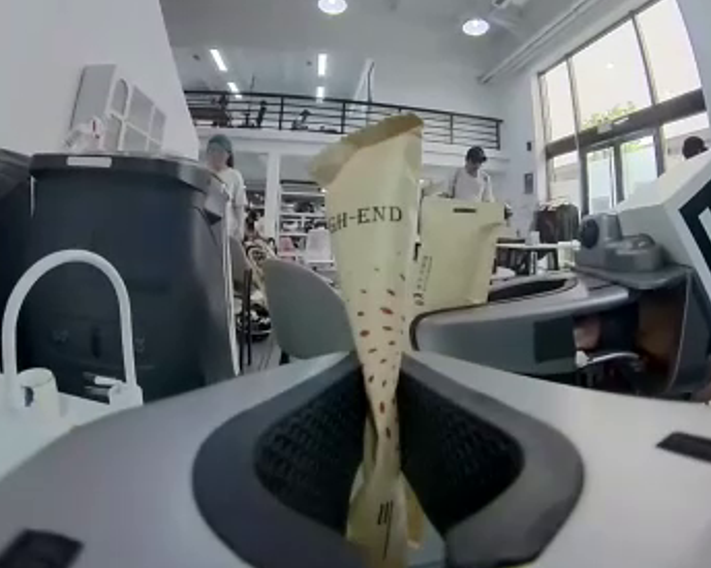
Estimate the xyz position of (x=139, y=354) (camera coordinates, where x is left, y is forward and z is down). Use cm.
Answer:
(55.1, 74.8, 20.6)

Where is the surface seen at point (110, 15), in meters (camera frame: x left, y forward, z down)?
(1.898, 1.411, -1.826)

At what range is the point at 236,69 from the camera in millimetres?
5120

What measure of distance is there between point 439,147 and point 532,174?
1.925 metres

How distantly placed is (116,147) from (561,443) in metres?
2.563

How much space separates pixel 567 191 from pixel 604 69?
2.184 m

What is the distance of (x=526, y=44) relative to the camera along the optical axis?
396.5cm

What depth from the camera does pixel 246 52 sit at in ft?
15.926

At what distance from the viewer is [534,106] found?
474.5 cm

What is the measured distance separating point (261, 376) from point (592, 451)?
82mm

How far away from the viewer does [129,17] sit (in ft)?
5.322

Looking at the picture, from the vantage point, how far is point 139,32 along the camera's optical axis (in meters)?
1.831

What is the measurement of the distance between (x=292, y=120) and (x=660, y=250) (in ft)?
21.112

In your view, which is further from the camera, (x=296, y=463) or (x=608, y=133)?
(x=608, y=133)

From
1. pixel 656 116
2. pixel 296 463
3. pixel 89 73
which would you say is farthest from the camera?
pixel 656 116

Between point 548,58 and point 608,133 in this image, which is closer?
point 608,133

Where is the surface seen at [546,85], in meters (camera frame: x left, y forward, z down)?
(-3.713, 4.520, -3.600)

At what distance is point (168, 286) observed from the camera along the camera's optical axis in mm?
748

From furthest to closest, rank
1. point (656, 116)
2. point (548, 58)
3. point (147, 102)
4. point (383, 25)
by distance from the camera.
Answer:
point (383, 25)
point (548, 58)
point (656, 116)
point (147, 102)

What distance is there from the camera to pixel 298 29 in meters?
4.616

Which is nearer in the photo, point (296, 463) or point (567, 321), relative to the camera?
point (296, 463)

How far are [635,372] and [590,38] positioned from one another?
6.119 m

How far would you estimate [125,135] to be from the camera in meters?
1.802
